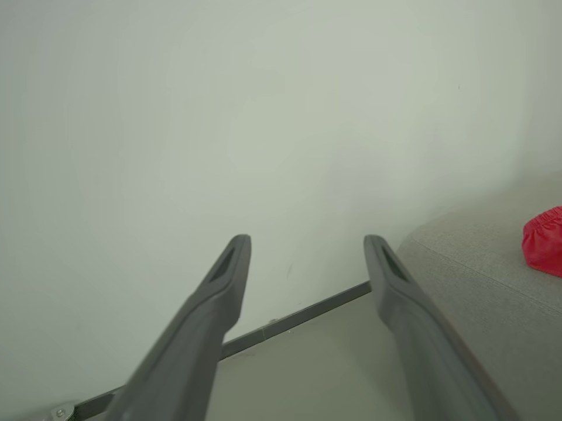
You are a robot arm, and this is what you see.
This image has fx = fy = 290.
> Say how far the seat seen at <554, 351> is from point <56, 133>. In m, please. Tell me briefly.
roughly 0.868 m
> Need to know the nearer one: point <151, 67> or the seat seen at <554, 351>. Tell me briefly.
It looks like the seat seen at <554, 351> is nearer.
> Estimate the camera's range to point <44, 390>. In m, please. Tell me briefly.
0.646 m.
